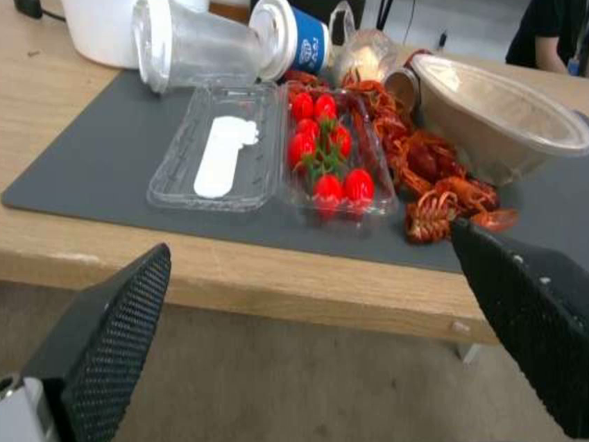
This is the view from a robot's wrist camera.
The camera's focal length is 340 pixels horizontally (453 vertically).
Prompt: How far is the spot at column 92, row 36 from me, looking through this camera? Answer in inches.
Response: 16.5 in

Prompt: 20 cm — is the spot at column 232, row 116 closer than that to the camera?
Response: no

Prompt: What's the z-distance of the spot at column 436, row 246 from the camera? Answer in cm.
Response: 28.7 cm

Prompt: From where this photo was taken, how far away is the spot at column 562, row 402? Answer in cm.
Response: 7.7 cm

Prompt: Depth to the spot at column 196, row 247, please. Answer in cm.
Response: 24.5 cm

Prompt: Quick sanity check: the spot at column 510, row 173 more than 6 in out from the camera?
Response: yes

